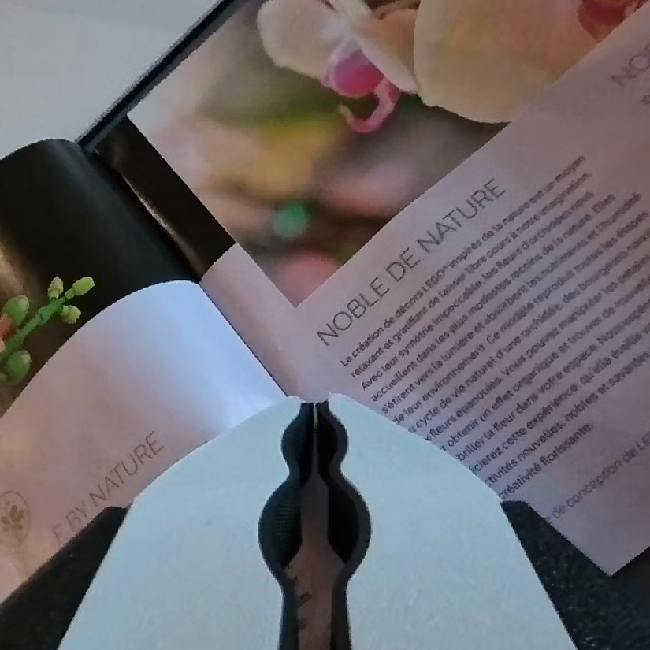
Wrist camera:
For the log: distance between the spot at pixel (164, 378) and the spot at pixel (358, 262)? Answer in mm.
around 55 mm
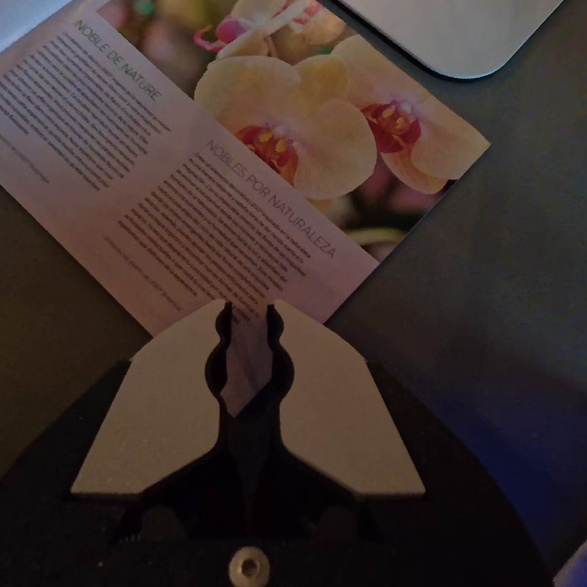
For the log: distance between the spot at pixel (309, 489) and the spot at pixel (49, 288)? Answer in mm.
around 131 mm
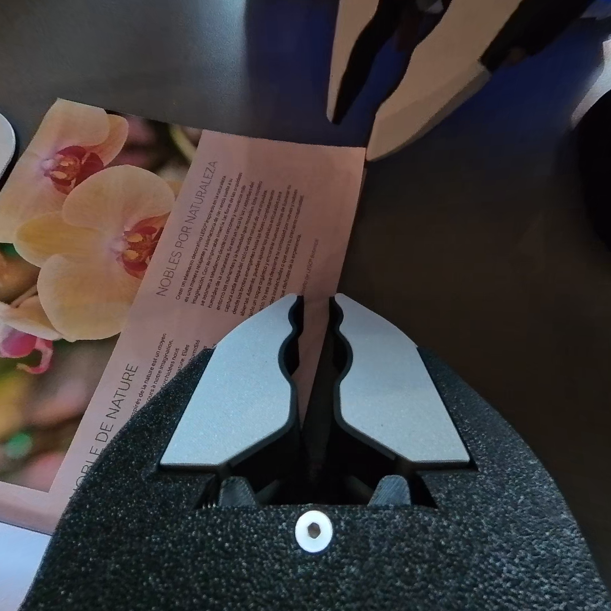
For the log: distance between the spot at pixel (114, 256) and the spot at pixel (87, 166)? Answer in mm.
around 55 mm
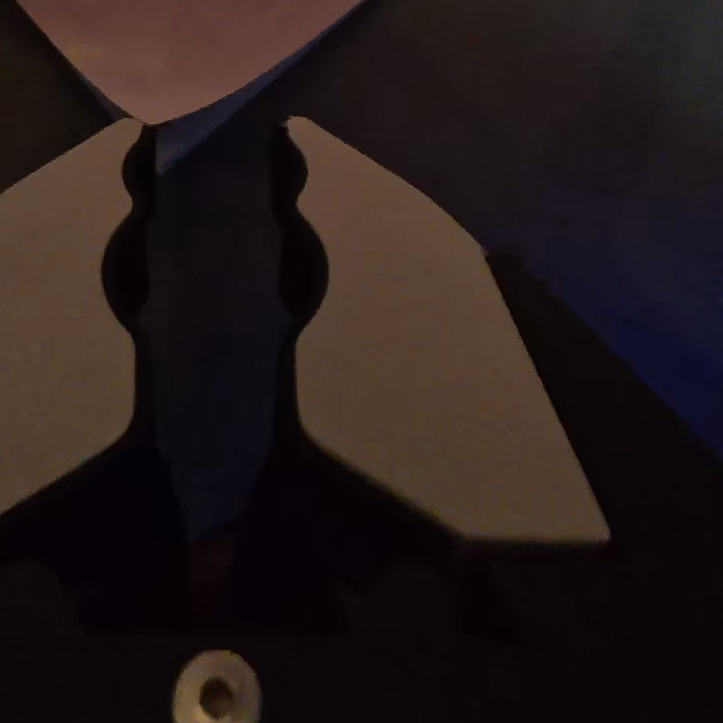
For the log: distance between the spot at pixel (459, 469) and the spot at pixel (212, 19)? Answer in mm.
around 113 mm
